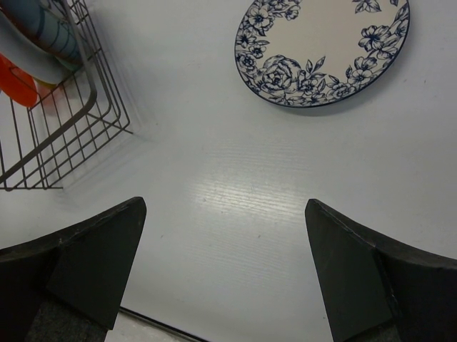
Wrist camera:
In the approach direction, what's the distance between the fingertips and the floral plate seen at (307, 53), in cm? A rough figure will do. About 28 centimetres
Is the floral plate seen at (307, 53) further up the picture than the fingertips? Yes
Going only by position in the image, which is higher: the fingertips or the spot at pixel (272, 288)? The fingertips
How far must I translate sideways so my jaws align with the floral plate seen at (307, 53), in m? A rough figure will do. 0.10 metres to the right
